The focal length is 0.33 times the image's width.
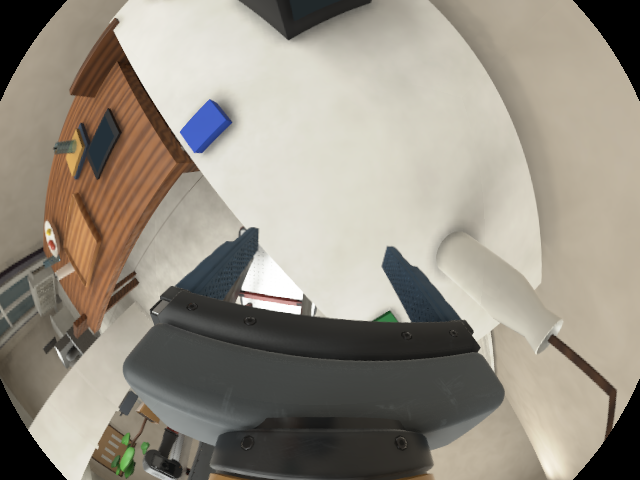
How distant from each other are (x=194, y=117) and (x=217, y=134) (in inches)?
2.69

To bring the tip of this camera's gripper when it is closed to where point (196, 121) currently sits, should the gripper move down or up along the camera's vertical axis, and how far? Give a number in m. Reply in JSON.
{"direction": "up", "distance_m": 0.257}

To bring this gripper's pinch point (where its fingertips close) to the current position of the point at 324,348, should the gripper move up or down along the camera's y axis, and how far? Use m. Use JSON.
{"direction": "down", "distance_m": 0.027}

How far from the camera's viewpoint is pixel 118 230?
23.33 inches

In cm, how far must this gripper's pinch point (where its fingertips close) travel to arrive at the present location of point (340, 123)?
30.0

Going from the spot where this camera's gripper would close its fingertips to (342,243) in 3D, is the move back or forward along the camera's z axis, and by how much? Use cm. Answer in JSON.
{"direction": "forward", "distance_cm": 25.8}

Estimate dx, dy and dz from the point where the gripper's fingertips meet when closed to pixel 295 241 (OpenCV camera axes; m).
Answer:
(-0.057, -0.005, 0.257)

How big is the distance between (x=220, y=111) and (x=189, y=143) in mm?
95

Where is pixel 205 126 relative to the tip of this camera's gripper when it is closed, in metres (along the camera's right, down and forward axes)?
(-0.238, -0.242, 0.136)

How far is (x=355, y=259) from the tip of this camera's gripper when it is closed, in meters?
0.28

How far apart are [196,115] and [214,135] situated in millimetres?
65

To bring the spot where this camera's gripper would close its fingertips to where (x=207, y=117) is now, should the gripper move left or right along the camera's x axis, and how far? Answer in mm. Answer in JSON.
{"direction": "left", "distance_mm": 233}

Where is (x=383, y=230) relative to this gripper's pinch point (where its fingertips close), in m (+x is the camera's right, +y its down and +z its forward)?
(0.140, -0.029, 0.247)

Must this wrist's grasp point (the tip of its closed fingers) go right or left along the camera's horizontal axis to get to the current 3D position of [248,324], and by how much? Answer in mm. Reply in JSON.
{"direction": "left", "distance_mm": 27}

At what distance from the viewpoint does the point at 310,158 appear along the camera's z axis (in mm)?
404

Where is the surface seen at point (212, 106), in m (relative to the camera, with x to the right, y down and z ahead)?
(-0.220, -0.273, 0.329)

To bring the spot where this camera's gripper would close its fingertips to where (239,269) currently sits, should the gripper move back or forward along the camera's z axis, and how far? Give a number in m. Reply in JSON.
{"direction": "back", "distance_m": 0.053}

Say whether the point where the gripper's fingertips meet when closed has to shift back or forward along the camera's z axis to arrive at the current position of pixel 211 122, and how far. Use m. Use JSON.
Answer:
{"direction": "forward", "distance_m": 0.133}

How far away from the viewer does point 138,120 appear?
455 mm

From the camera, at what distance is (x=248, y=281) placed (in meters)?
1.30
